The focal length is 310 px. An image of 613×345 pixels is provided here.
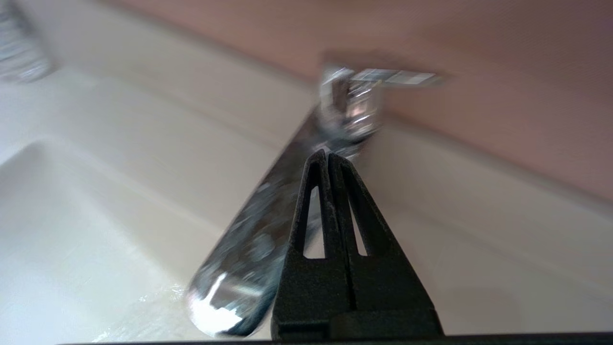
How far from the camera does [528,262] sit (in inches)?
9.92

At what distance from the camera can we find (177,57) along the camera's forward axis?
0.295 metres

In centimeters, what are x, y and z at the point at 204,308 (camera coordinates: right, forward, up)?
(-4.2, 12.5, -5.5)

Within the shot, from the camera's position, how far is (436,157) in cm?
22.9

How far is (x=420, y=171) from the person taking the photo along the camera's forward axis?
0.806 ft

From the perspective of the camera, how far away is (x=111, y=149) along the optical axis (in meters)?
0.303

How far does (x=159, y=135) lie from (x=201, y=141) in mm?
45

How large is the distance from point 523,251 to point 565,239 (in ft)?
0.112

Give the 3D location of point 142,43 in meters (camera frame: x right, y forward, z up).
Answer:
(-0.166, 0.306, 0.130)

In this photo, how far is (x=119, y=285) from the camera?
32.9 cm

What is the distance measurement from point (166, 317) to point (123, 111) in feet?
0.726

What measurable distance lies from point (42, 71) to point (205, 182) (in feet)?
1.170

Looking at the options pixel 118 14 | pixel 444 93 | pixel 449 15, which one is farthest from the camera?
pixel 118 14

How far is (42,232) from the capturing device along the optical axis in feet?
1.069

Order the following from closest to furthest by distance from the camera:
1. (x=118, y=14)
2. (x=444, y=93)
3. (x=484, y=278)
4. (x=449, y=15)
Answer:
(x=449, y=15), (x=444, y=93), (x=484, y=278), (x=118, y=14)

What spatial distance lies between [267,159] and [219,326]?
19.4 cm

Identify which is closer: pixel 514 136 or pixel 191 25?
pixel 514 136

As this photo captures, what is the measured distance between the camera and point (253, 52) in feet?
0.843

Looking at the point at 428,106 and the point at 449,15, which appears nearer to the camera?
the point at 449,15

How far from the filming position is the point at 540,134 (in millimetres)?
192

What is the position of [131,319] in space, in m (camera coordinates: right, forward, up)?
(-0.181, 0.313, -0.149)

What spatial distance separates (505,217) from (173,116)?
323mm

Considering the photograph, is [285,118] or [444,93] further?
[285,118]
